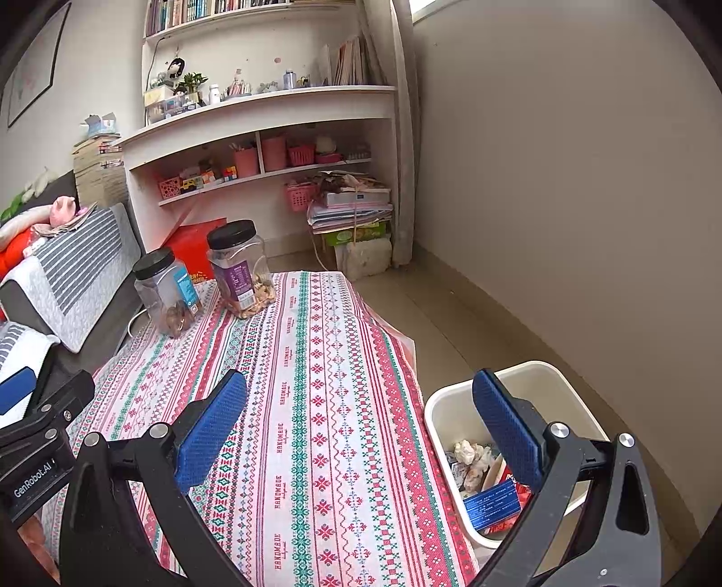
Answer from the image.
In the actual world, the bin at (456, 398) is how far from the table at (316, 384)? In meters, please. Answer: 0.191 m.
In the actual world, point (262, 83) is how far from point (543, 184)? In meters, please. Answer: 1.213 m.
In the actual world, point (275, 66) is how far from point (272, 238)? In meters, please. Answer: 0.888 m.
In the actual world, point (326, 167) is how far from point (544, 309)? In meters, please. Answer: 1.021 m.
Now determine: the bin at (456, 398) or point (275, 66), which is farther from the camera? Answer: Point (275, 66).
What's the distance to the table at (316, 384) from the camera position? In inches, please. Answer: 14.3 in.
